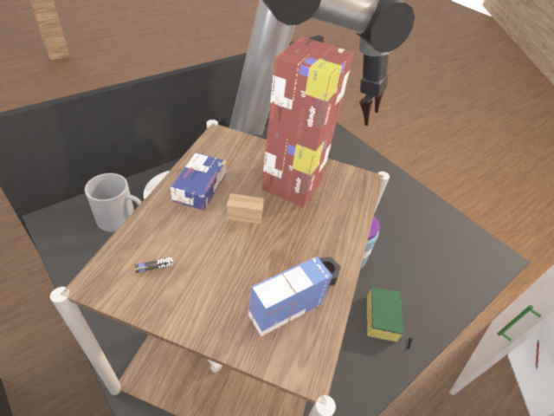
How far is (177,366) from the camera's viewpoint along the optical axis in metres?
0.693

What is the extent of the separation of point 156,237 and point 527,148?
2669 mm

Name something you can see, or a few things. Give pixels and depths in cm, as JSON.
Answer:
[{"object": "battery", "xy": [153, 264], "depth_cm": 46.5}, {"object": "mug", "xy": [111, 208], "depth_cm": 84.2}, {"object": "box", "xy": [198, 181], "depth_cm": 54.5}]

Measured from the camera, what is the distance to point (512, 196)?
2.112m

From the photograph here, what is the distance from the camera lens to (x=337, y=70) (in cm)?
42.8

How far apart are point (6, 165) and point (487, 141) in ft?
8.412

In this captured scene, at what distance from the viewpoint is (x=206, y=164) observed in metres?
0.572

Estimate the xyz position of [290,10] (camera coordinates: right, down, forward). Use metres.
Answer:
(0.025, -0.373, 0.723)

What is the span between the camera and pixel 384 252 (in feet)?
3.073

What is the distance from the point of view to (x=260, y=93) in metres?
0.851

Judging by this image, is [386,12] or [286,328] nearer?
[286,328]

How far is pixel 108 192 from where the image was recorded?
0.915m

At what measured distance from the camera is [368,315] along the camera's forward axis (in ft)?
2.632

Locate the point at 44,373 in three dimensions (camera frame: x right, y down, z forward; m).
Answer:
(-0.758, 0.541, 1.246)

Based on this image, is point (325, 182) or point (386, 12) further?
point (386, 12)

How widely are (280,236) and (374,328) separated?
35.2cm

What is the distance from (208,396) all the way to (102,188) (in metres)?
0.527

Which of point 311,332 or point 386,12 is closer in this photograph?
point 311,332
